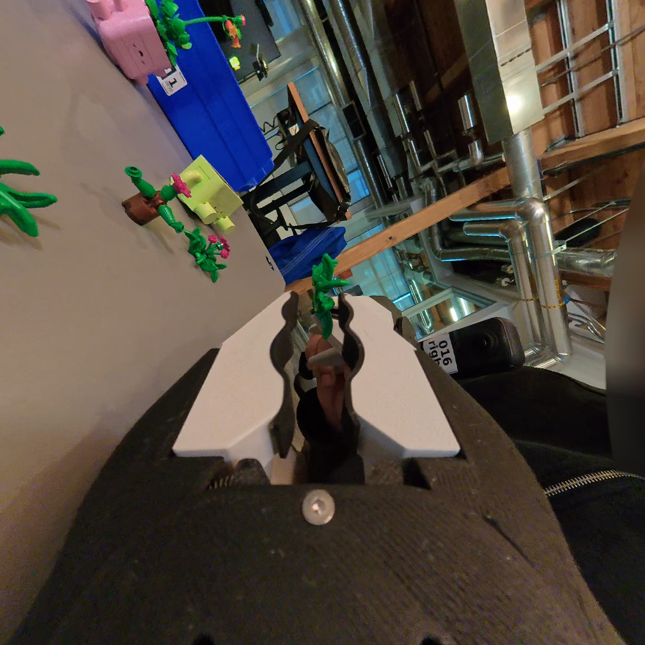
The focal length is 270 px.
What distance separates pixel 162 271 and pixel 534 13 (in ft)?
12.543

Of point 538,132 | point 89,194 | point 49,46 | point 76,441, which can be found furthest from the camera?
point 538,132

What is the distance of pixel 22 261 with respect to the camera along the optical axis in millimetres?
92

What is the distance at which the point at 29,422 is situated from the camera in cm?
7.3

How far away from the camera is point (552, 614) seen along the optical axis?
39 millimetres

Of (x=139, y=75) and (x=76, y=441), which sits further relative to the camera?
(x=139, y=75)

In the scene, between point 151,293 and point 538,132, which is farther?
point 538,132

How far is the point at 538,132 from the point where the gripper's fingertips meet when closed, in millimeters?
3705

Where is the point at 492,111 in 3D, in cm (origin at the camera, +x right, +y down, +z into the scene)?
(140.5, -174.0, 223.0)

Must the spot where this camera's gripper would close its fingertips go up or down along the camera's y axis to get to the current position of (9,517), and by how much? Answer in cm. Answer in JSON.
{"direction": "down", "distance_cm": 5.9}

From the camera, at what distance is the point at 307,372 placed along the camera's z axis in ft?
0.936

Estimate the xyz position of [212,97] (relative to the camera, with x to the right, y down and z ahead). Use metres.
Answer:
(-0.142, -0.289, 0.348)

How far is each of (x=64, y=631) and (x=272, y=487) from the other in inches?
1.25

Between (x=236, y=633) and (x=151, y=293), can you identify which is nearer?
(x=236, y=633)

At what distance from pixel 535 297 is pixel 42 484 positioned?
132.98 inches

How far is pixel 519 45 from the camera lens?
6.491 ft

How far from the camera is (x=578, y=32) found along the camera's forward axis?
2.167m

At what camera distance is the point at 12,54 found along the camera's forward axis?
0.448ft

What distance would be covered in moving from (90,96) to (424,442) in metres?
0.295

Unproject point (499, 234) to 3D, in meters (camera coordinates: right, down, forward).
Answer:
(1.723, -0.857, 2.631)

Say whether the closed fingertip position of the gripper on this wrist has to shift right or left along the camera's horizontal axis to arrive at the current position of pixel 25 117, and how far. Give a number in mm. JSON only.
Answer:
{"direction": "left", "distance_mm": 136}

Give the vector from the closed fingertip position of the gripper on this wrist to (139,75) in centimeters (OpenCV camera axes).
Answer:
(-19.1, -24.3, 12.9)

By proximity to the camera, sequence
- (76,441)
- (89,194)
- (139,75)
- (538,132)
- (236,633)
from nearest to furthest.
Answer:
(236,633) → (76,441) → (89,194) → (139,75) → (538,132)

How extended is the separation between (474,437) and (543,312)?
10.643 ft

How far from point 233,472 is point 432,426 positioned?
0.166ft

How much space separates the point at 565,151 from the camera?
2315 millimetres

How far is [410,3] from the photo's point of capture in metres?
3.368
